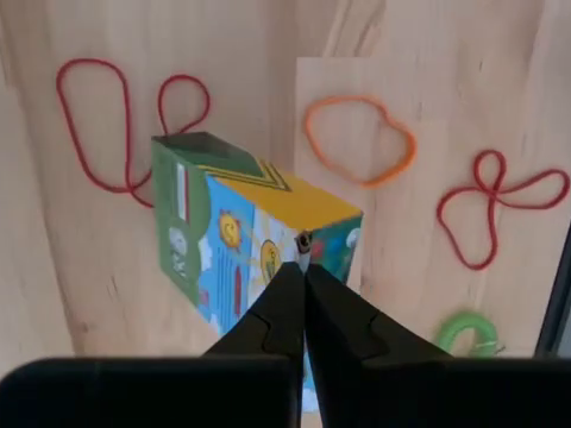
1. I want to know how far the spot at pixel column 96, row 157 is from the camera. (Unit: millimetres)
199 millimetres.
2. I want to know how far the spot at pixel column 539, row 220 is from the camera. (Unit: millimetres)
264 millimetres.
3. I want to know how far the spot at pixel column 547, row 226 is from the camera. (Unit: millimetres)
267 millimetres.
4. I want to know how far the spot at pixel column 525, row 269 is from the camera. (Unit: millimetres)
276 millimetres.
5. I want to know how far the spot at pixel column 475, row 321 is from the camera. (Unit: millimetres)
280 millimetres.
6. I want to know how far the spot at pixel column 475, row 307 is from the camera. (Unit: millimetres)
279 millimetres.
